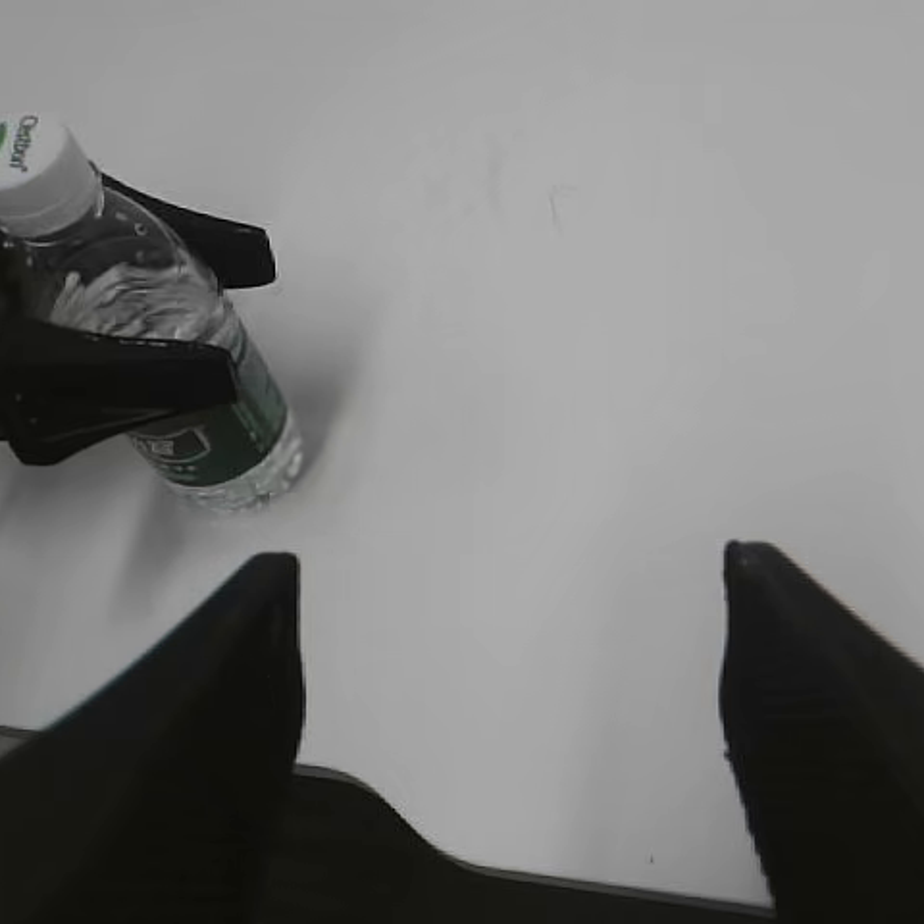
fingertip distance (the bottle seen at (151, 320)) ... 25 centimetres
